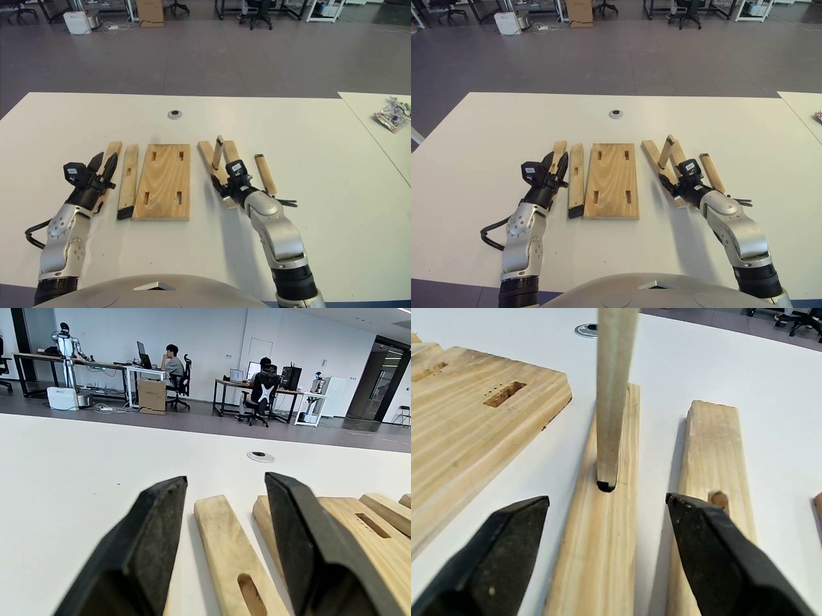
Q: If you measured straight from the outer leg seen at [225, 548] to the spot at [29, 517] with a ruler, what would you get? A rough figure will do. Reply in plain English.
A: The real-world distance between the outer leg seen at [225, 548] and the spot at [29, 517] is approximately 8 inches.
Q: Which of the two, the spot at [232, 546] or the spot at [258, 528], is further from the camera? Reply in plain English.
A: Comparing the spot at [232, 546] with the spot at [258, 528], the object at greater depth is the spot at [258, 528].
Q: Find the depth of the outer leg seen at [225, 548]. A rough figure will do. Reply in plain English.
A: Seen from the camera, the outer leg seen at [225, 548] lies at a depth of 6 inches.
